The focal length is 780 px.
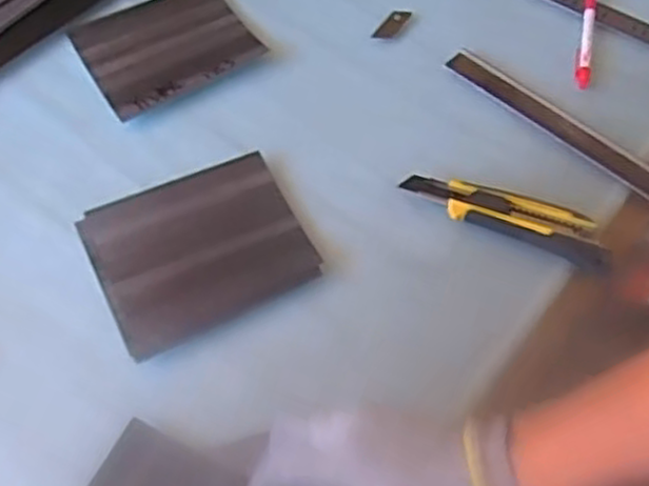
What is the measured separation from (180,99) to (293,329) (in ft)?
0.780

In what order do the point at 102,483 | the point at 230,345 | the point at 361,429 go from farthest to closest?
the point at 230,345
the point at 102,483
the point at 361,429

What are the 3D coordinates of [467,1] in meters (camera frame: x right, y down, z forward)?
(0.137, -0.232, 0.748)

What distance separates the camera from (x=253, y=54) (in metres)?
0.692

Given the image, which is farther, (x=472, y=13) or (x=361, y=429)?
(x=472, y=13)

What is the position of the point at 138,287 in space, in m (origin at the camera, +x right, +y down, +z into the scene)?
(-0.135, 0.032, 0.568)

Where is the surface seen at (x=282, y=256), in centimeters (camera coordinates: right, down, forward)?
(-3.1, 1.0, 58.8)

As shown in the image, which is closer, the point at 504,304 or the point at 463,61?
the point at 504,304

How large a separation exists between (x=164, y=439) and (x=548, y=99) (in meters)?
0.422

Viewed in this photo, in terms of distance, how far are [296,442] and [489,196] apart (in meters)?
0.272

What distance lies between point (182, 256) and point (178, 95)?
0.164 meters

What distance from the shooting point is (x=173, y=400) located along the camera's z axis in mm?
529

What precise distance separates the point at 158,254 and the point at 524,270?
0.274 meters

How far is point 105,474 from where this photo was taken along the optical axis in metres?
0.487

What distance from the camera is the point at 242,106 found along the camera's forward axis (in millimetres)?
666

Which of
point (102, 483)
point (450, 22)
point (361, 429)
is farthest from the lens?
point (450, 22)

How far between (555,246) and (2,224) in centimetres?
42.7

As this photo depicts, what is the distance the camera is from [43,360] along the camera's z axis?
0.545 metres

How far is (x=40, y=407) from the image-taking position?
528 millimetres

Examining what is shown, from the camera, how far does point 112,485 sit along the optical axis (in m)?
0.485

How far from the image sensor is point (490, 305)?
58.4cm

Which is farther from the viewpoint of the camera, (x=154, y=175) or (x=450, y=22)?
(x=450, y=22)

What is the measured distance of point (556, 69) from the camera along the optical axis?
0.692 m
